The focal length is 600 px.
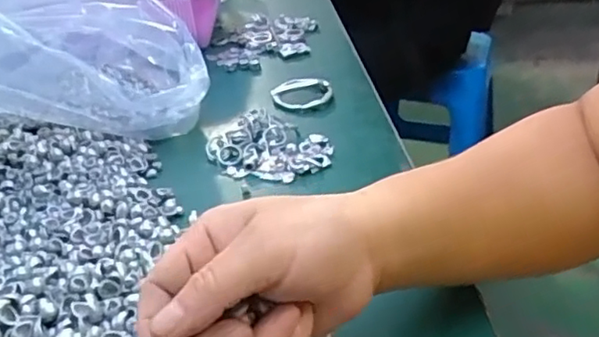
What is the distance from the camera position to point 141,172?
1.581ft

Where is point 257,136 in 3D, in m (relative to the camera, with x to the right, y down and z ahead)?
(-0.036, -0.028, 0.519)

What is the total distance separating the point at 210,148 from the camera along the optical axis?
1.670 ft

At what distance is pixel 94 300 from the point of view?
1.131 ft

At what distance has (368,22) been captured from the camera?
109.5cm

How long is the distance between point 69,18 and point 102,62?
5.3 centimetres

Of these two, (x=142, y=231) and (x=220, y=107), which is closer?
(x=142, y=231)

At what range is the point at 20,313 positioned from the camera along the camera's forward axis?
0.330m

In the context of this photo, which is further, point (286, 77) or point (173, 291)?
point (286, 77)

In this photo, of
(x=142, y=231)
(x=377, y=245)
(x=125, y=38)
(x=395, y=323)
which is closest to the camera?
(x=377, y=245)

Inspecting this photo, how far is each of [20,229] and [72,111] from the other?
12.7cm

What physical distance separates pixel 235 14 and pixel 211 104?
0.919 ft

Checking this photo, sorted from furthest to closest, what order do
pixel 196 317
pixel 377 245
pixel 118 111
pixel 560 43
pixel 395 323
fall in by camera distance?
1. pixel 560 43
2. pixel 118 111
3. pixel 395 323
4. pixel 377 245
5. pixel 196 317

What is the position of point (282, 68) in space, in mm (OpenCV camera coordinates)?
(-19, -111, 666)

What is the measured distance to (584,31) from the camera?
2.208 metres

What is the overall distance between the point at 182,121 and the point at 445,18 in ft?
2.594

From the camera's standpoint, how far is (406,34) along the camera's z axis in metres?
1.152

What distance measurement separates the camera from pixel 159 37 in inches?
22.79

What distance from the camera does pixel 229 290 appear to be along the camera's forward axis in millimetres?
248

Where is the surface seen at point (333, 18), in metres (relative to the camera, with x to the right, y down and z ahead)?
(0.044, -0.193, 0.773)

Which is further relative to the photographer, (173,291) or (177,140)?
(177,140)

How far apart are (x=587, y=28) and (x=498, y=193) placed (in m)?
2.183

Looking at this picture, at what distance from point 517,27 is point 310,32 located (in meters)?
1.851
